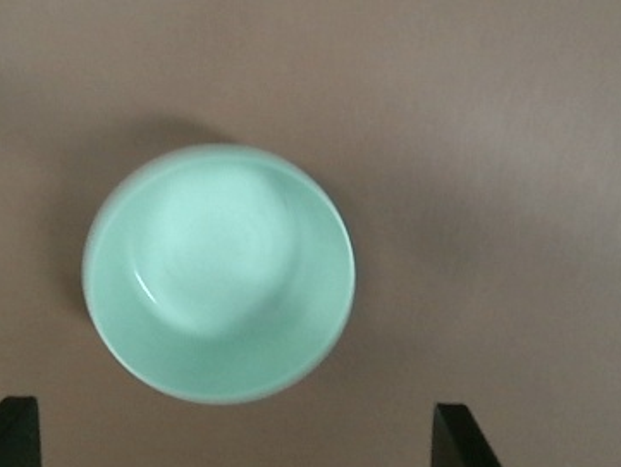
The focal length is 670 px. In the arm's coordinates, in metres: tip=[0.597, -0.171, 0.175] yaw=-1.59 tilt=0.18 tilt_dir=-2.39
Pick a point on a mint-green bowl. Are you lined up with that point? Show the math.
Mint-green bowl: at (217, 261)
Spot straight below the gripper: (214, 237)
Gap right in the picture ≈ 0.001 m
Gap up in the picture ≈ -0.013 m
Picture right, in the arm's axes = (cos(yaw), sin(yaw)) = (cos(-1.59), sin(-1.59)) = (-0.019, -1.000)
Picture up, in the arm's axes = (-sin(yaw), cos(yaw)) = (1.000, -0.019)
Move = gap right · picture right + gap up · picture up = 0.001 · (-0.019, -1.000) + (-0.013) · (1.000, -0.019) = (-0.013, -0.001) m
Goal = tip + move = (0.597, -0.171) + (-0.013, -0.001) = (0.584, -0.172) m
Length of the move = √((-0.013)² + (-0.001)²) = 0.013 m
Lined up (within 0.02 m)? 0.013 < 0.02, so yes
